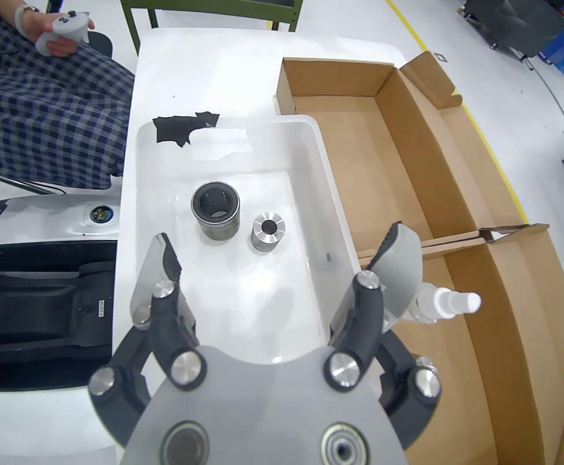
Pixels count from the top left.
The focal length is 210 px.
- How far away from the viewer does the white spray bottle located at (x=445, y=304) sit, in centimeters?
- Around 16.4 centimeters.
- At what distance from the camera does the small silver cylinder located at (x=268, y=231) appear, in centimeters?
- Around 25.1 centimeters.
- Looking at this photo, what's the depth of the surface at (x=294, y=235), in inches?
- Around 11.7 inches.
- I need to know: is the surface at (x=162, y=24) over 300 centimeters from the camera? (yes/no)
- No.
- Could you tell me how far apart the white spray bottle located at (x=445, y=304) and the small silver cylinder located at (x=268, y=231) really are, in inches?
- Around 7.1 inches.
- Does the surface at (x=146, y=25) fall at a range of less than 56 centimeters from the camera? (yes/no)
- No.
